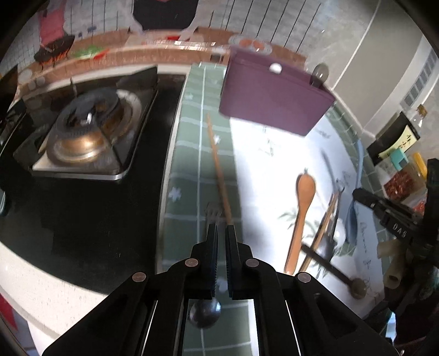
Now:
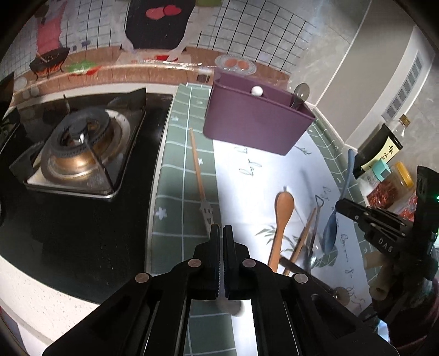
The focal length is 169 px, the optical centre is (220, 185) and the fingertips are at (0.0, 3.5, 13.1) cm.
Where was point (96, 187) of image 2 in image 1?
[104, 168]
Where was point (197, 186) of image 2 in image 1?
[214, 166]
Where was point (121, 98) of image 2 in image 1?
[131, 78]
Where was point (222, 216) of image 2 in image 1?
[241, 198]
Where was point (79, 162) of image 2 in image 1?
[87, 143]
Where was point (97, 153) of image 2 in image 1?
[106, 133]
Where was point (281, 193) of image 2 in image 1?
[302, 175]
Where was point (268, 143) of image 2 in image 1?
[288, 123]
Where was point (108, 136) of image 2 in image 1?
[118, 115]
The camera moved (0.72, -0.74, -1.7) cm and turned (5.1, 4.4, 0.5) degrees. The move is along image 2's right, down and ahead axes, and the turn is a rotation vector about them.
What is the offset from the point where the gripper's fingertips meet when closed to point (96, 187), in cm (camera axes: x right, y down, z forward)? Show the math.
In image 1: (104, 168)
Lens distortion: too large to triangulate
Depth ≈ 17.4 cm
Right of the camera ≈ -15.9 cm
Down from the camera ≈ 0.3 cm
From the fingertips = (right, down, depth) - fingertips = (-15.9, 0.3, 17.4) - (0.0, 3.5, 13.1) = (-15.9, -3.2, 4.3) cm
Would the fingertips close on that exact spot? no
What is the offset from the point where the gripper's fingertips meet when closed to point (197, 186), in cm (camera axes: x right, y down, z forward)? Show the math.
In image 1: (214, 166)
Lens distortion: small
Corrected for the turn = (214, 166) rotated by (-5.1, -4.4, -0.5) degrees = (201, 181)
Parallax in y = 181 - 186 = -5 px, too small to triangulate
Depth ≈ 23.1 cm
Right of the camera = (x - centre x) × depth / focal length = (197 - 220) × 23.1 / 169 = -3.1 cm
Down from the camera = (y - centre y) × depth / focal length = (186 - 185) × 23.1 / 169 = 0.1 cm
From the fingertips = (right, down, depth) - fingertips = (-3.1, 0.1, 23.1) - (0.0, 3.5, 13.1) = (-3.1, -3.4, 10.0) cm
Would the fingertips close on that exact spot? no
